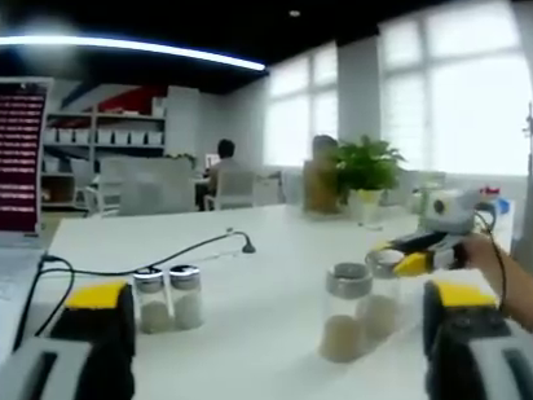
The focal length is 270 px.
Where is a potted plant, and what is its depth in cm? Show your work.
Pixel: (366, 163)
Endpoints: (354, 216), (374, 141)
Apparent size = √((374 - 354)² + (216 - 141)²) = 78 px
Actual size ≈ 34.9 cm
Depth = focal length · actual size / apparent size = 270 · 34.9 / 78 = 120.8 cm
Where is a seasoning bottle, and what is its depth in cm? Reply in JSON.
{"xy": [348, 281], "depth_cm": 26.9}
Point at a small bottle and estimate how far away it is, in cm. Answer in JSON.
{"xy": [150, 290], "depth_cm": 31.0}
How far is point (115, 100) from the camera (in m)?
4.392
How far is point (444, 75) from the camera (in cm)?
228.9
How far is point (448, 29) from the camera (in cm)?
217.5
